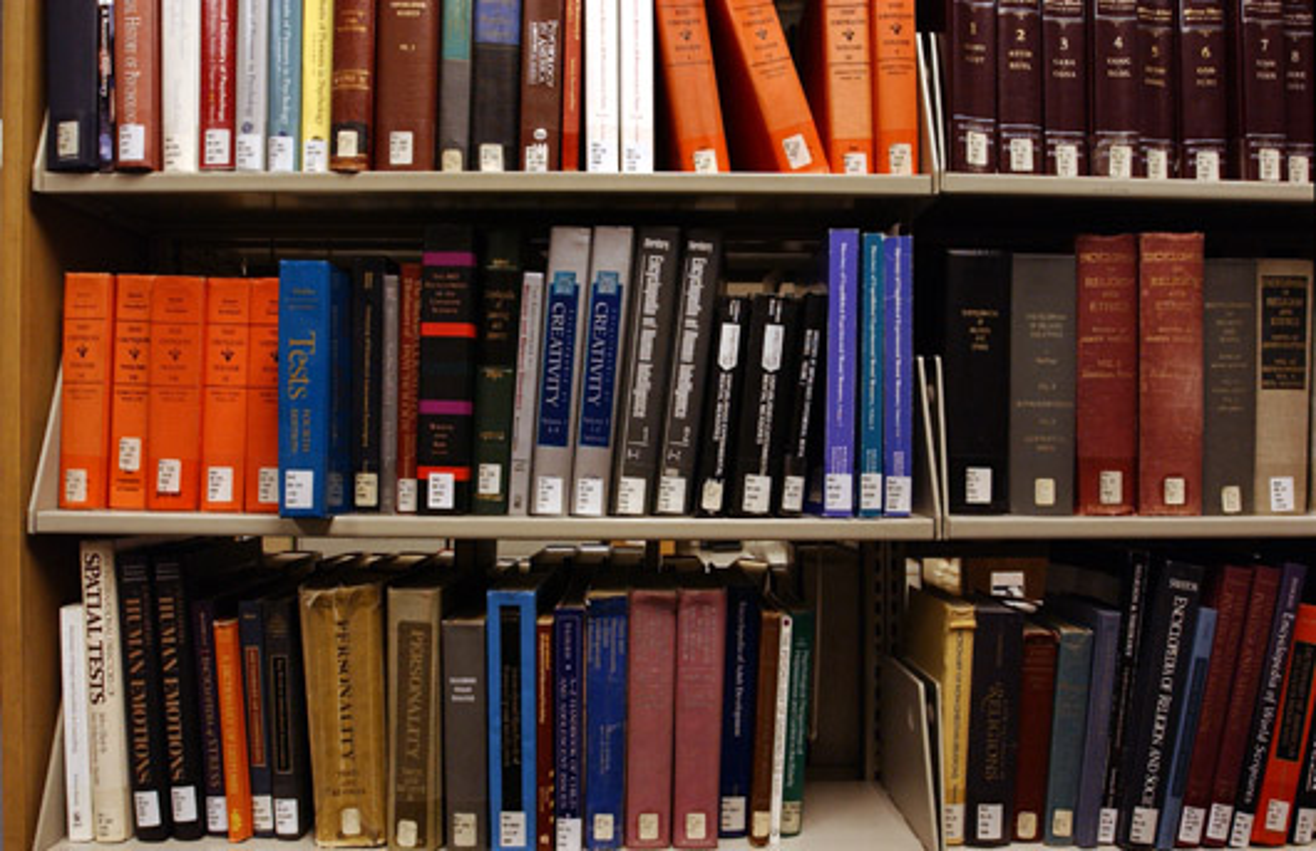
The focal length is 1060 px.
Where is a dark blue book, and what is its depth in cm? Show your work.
Location: (314, 388)
Endpoints: (314, 261), (314, 514)
Size in the image = 514 - 261 = 253 px
Real size ~ 24.2 cm
Depth = focal length * real size / size in the image = 1060 * 24.2 / 253 = 101.4 cm
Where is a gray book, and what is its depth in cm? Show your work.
Location: (646, 370)
Endpoints: (631, 514), (661, 229)
Size in the image = sqrt((661 - 631)**2 + (514 - 229)**2) = 287 px
Real size ~ 28.7 cm
Depth = focal length * real size / size in the image = 1060 * 28.7 / 287 = 106.0 cm
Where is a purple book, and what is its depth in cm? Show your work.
Location: (840, 370)
Endpoints: (838, 514), (842, 229)
Size in the image = sqrt((842 - 838)**2 + (514 - 229)**2) = 285 px
Real size ~ 28.3 cm
Depth = focal length * real size / size in the image = 1060 * 28.3 / 285 = 105.3 cm
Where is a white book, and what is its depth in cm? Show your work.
Location: (105, 693)
Endpoints: (98, 542), (112, 839)
Size in the image = sqrt((112 - 98)**2 + (839 - 542)**2) = 297 px
Real size ~ 29.8 cm
Depth = focal length * real size / size in the image = 1060 * 29.8 / 297 = 106.4 cm
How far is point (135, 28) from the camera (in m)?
1.041
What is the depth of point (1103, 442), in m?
1.069
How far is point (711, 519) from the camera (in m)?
1.034
